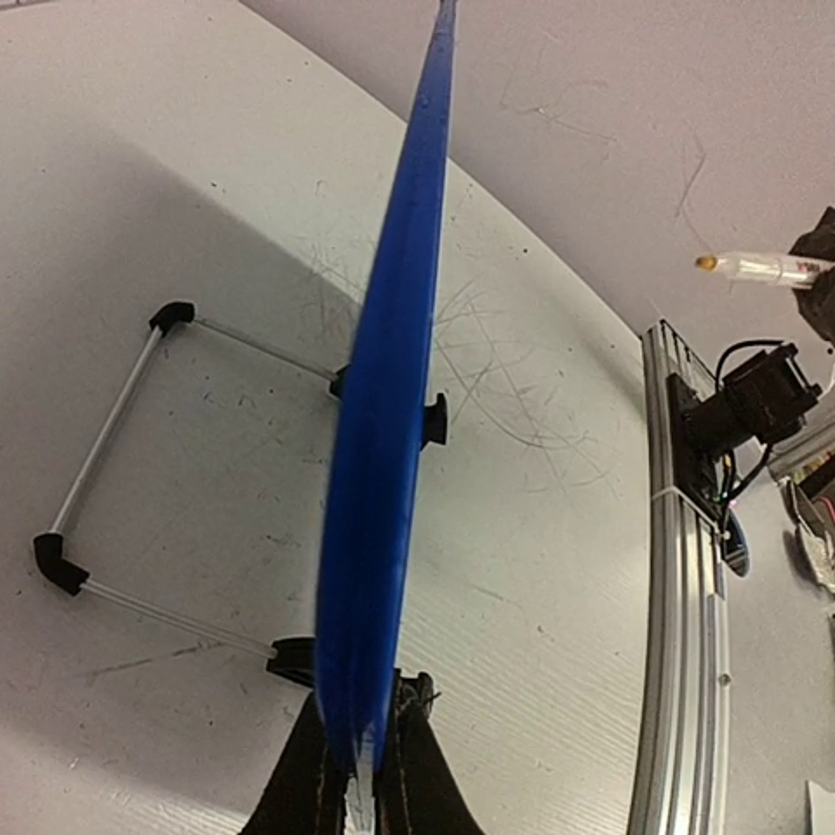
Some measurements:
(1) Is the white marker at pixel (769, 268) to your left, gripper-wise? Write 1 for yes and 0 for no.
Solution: 0
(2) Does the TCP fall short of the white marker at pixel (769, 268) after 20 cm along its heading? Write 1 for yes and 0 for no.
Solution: 0
